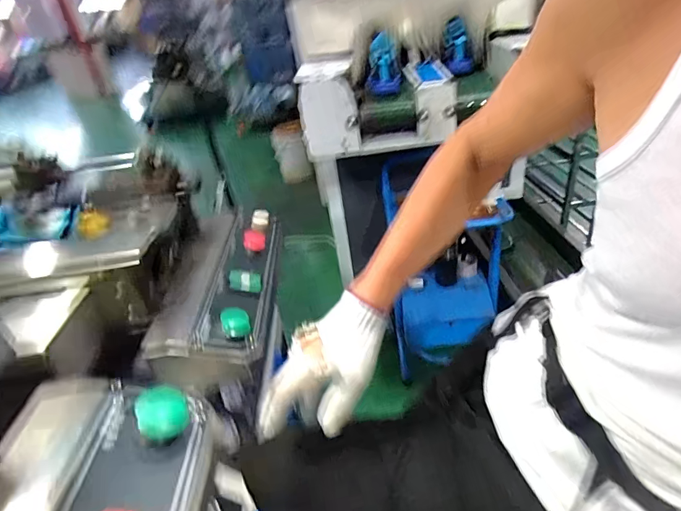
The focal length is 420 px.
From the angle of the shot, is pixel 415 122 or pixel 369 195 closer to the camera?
pixel 415 122

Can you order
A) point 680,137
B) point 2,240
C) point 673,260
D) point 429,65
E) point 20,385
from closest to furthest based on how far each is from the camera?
1. point 680,137
2. point 673,260
3. point 20,385
4. point 2,240
5. point 429,65

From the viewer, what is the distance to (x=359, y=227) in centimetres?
174.1

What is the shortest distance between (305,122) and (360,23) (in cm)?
42.1

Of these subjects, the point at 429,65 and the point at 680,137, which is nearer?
the point at 680,137

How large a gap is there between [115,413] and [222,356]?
0.723 ft

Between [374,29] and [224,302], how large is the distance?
1175mm

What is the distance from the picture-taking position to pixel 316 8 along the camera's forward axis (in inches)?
46.33

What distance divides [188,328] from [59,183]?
0.403 metres

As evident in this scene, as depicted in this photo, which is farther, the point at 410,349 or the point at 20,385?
the point at 410,349

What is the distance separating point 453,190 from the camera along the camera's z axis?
454 mm

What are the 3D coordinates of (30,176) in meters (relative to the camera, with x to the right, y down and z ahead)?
(-0.539, -0.139, 0.780)

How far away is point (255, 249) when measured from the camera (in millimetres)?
826

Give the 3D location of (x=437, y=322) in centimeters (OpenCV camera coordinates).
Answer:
(36.2, 24.7, 155.0)

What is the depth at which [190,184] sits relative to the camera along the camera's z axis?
2.737 feet

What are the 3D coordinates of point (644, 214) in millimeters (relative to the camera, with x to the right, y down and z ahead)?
(176, -24, 234)

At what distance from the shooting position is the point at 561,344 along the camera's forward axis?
383mm

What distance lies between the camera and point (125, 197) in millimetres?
823

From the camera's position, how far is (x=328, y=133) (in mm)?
1223

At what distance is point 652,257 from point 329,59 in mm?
1489

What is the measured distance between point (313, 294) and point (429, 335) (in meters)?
0.619

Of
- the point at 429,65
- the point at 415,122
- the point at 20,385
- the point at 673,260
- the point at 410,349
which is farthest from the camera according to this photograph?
the point at 410,349

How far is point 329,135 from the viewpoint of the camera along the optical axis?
1220 mm
